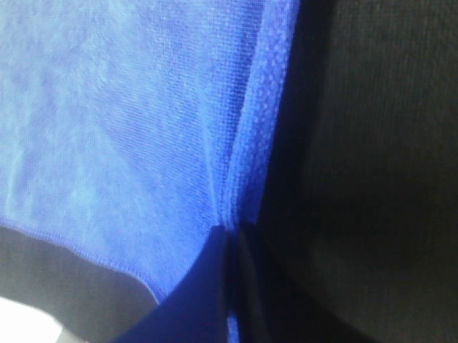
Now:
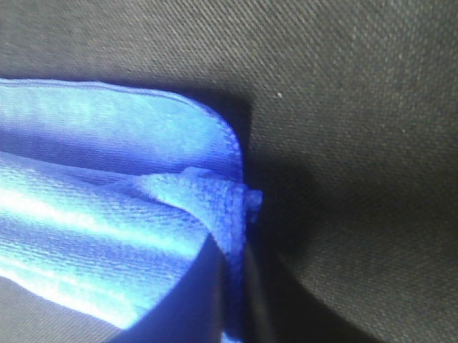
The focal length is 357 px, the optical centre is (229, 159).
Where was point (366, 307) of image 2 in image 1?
out of view
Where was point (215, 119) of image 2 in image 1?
out of view
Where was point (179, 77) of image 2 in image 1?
out of view
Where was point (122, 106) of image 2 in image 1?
out of view
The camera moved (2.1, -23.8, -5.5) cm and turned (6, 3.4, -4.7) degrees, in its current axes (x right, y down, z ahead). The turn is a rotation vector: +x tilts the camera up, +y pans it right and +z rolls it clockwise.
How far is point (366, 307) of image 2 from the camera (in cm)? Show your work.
Same point in image 1: out of view, so can't triangulate
Depth by eye ≈ 12.6 cm
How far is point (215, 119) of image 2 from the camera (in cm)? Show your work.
Same point in image 1: out of view, so can't triangulate
Depth by eye ≈ 13.0 cm
